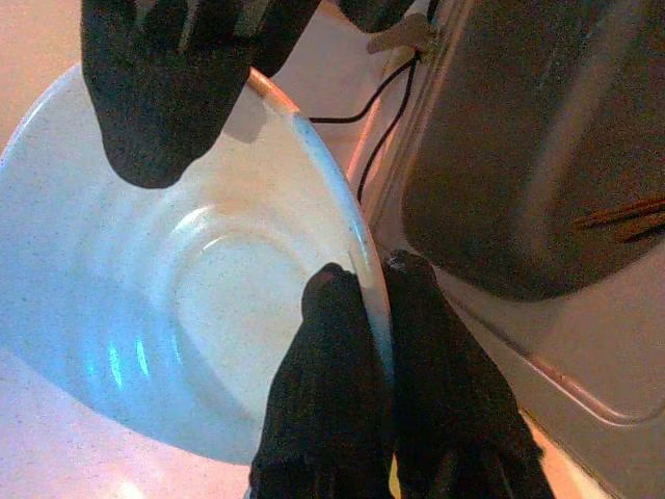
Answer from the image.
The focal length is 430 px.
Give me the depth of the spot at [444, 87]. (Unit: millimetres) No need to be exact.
roughly 449 mm

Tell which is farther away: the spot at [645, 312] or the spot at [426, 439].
the spot at [645, 312]

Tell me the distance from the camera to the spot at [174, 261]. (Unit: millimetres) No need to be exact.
roughly 159 mm

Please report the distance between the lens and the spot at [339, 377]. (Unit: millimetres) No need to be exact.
roughly 63 mm

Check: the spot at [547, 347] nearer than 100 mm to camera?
no

